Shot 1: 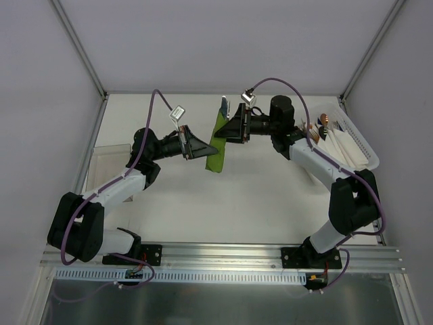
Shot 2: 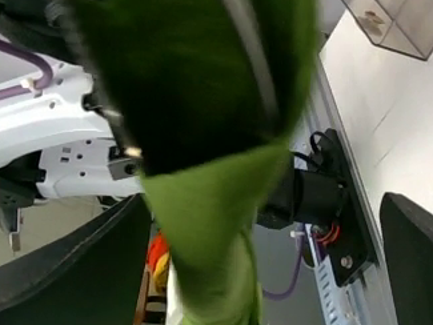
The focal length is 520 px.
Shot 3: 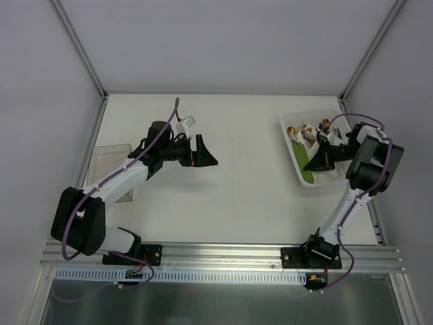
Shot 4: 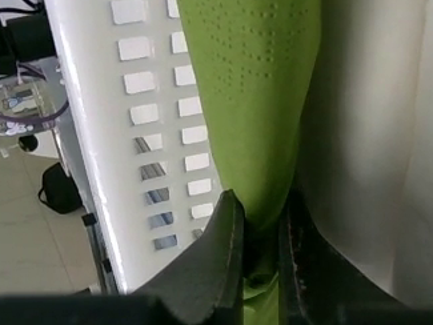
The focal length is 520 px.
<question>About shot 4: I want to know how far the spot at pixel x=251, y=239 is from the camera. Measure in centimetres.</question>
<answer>12.3</answer>
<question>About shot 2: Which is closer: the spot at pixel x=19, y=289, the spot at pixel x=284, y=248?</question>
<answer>spot at pixel x=19, y=289</answer>
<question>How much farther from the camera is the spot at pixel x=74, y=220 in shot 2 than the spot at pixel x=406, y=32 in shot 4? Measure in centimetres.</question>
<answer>294.1</answer>
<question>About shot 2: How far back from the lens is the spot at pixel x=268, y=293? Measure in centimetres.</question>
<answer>75.8</answer>
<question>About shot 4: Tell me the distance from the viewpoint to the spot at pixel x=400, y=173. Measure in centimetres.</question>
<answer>10.6</answer>
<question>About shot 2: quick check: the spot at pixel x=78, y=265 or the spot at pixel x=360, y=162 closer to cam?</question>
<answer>spot at pixel x=78, y=265</answer>
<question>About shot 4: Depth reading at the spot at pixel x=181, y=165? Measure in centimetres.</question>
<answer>19.1</answer>
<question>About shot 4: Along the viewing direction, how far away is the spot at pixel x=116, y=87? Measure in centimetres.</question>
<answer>16.8</answer>
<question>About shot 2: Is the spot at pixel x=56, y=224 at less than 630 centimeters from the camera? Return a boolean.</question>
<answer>True</answer>
